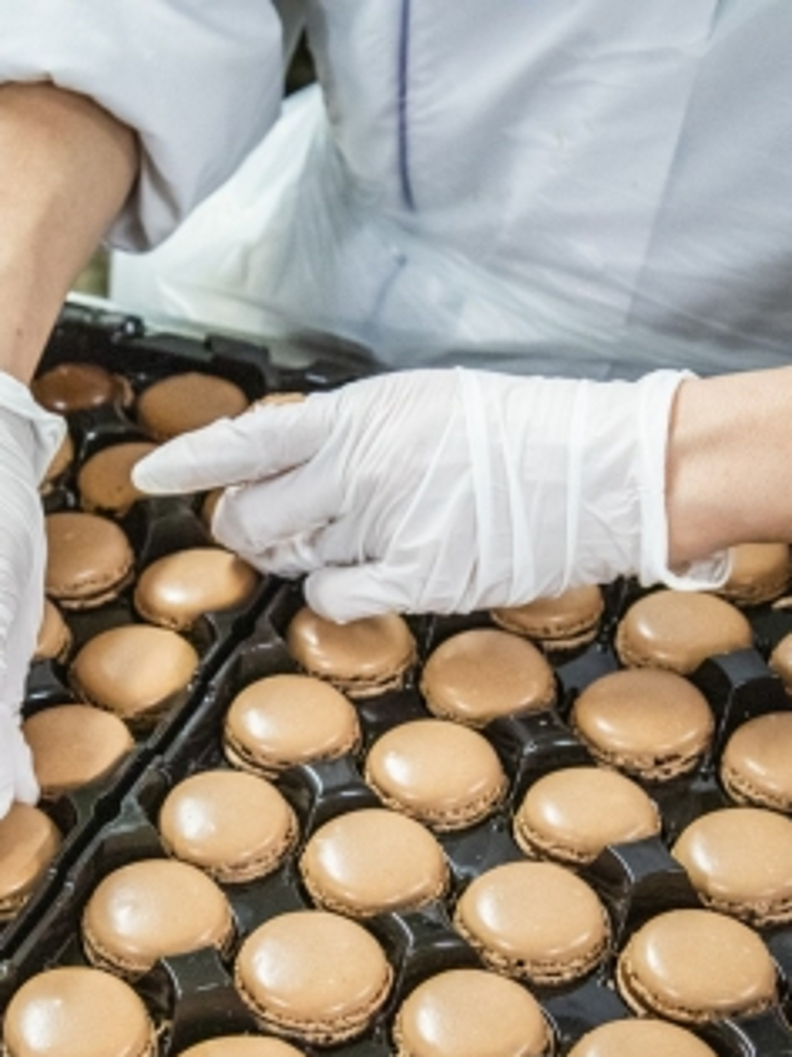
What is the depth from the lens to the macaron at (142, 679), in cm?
78.7
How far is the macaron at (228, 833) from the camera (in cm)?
73.8
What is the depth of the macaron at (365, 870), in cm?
72.7
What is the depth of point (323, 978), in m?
0.695
